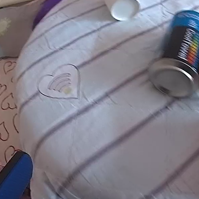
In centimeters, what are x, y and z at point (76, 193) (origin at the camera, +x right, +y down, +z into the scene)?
(-3.0, 11.4, 23.3)

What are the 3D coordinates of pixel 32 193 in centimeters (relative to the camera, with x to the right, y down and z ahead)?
(-11.6, 16.0, 31.5)

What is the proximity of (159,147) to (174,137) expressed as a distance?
2.0 cm

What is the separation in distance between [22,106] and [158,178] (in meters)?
0.206

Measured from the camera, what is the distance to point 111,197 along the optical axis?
0.202 metres

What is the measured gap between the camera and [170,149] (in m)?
0.208

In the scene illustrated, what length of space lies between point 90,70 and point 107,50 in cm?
4.7

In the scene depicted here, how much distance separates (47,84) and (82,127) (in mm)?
90

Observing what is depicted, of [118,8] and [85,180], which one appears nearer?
[85,180]

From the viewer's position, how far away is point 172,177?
0.192m

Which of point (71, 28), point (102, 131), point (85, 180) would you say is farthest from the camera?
point (71, 28)

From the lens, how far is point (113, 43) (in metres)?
0.317

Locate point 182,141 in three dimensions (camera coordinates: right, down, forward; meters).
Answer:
(0.090, 0.046, 0.210)

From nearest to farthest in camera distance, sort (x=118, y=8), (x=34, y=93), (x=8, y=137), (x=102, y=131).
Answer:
(x=102, y=131) < (x=34, y=93) < (x=118, y=8) < (x=8, y=137)

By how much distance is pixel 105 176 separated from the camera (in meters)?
0.209

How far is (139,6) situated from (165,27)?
0.197 ft

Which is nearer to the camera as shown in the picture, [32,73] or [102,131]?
[102,131]

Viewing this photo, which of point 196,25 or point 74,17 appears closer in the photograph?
point 196,25

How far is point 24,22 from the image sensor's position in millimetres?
961

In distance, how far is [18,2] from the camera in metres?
1.102

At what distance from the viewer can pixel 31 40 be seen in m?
0.372

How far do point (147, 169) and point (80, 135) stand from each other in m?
0.087

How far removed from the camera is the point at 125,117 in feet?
0.786
